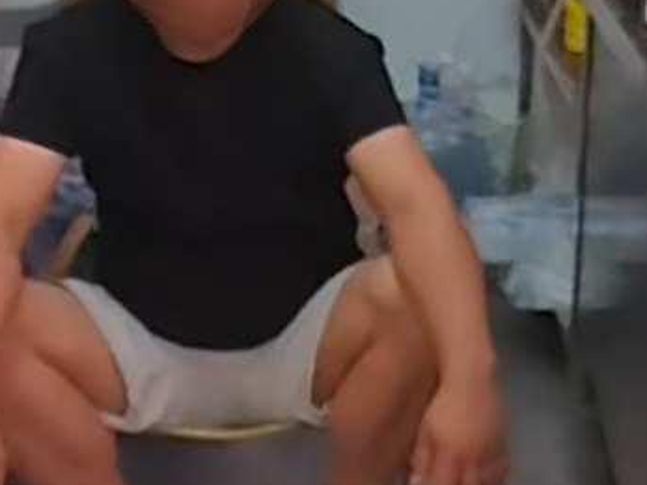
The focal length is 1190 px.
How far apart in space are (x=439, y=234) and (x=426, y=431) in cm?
23.4

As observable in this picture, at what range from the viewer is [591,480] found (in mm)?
1923

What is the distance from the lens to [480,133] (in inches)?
94.45

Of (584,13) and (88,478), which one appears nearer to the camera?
(88,478)

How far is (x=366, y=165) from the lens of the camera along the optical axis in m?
1.476

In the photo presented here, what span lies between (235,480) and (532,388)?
54.2cm

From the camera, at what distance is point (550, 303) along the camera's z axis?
2156mm

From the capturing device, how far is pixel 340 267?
1675 mm

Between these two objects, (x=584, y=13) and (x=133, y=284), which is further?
(x=584, y=13)

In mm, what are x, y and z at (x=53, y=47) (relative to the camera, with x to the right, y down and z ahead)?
(-333, -242, 1530)

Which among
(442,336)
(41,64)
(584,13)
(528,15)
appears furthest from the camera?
(528,15)

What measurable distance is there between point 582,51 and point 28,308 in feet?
3.075

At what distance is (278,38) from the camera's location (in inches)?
60.14

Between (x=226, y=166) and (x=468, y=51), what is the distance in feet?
3.025

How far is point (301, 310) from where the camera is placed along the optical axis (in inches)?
65.40

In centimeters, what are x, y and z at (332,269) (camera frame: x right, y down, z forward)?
(1.3, 3.8, 166.8)

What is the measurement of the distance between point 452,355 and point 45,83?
0.622 m

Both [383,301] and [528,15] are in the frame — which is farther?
[528,15]

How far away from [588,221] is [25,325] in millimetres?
934

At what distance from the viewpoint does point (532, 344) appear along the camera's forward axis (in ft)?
7.754

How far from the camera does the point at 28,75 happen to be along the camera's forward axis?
5.090ft

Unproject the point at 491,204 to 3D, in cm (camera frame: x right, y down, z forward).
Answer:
(31.4, -7.2, 222.3)

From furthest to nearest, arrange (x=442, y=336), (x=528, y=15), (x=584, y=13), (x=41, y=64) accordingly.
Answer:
(x=528, y=15) > (x=584, y=13) > (x=41, y=64) > (x=442, y=336)
